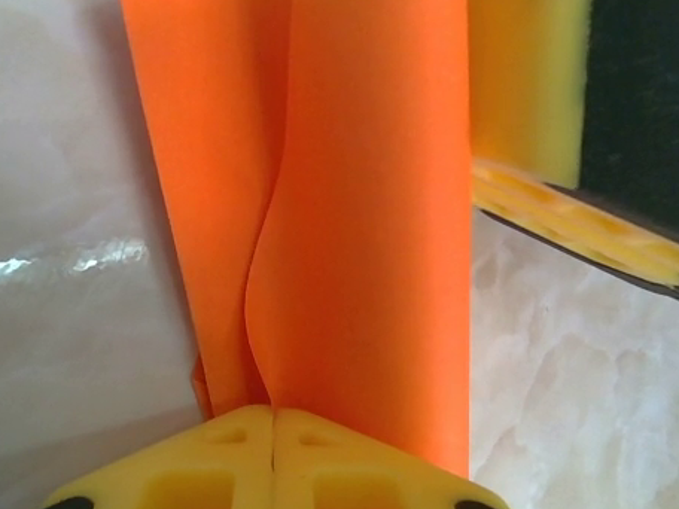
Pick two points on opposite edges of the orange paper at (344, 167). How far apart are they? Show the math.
Physical span ≈ 4.3 cm
Endpoints: (160, 171), (468, 165)
Span in pixels = √((468 - 160)² + (171 - 165)²) = 308 px
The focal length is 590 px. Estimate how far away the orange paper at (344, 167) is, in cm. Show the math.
Distance from the camera = focal length · physical span / span in pixels = 590 · 4.3 / 308 = 8.2 cm
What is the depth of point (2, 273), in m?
0.075
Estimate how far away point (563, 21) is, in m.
0.070
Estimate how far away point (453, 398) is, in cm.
8.3
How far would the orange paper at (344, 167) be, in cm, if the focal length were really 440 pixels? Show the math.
Distance from the camera = focal length · physical span / span in pixels = 440 · 4.3 / 308 = 6.1 cm
